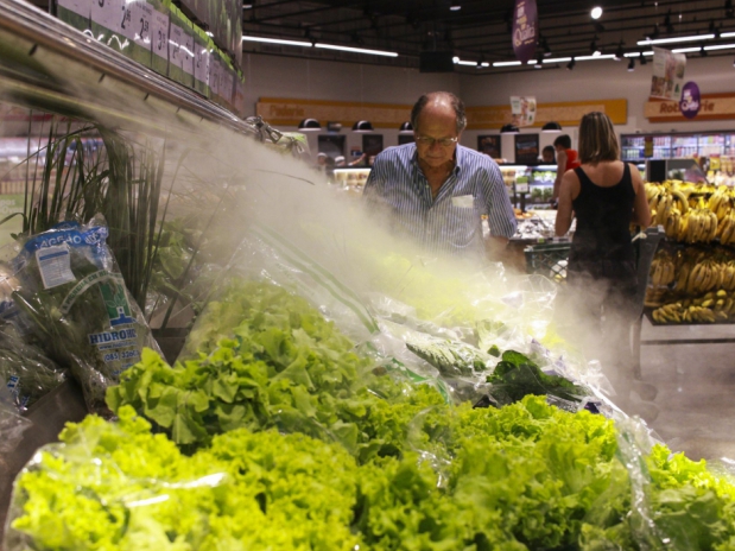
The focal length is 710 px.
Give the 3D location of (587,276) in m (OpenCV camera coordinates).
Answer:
(1.63, 0.00, 5.27)

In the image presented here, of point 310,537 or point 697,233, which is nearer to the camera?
point 310,537

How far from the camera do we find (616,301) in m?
5.30

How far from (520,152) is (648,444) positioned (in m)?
16.4

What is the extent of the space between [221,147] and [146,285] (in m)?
0.71

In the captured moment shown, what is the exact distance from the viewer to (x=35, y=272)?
1.55m

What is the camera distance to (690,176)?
11143 millimetres

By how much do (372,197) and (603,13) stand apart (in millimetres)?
18449

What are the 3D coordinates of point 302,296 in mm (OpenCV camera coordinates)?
(-169, 54, 1833)

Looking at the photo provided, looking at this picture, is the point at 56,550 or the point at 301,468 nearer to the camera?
the point at 56,550

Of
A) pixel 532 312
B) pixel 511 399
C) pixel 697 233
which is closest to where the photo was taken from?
pixel 511 399

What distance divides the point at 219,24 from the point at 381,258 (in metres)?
1.51

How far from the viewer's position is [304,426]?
1.20m

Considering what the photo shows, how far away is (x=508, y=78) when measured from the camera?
22.5 m

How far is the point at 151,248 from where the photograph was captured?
178cm

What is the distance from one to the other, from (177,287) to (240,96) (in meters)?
2.96

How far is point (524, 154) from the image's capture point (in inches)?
672

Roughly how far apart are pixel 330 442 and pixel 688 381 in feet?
19.8

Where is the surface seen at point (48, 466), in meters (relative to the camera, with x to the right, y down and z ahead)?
(-0.39, 0.23, 0.86)

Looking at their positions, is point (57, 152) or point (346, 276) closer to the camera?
point (57, 152)

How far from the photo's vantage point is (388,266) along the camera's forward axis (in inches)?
110

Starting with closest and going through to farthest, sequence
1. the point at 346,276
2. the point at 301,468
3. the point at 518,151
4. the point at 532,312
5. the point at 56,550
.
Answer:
the point at 56,550 < the point at 301,468 < the point at 346,276 < the point at 532,312 < the point at 518,151

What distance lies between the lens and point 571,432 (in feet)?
4.47
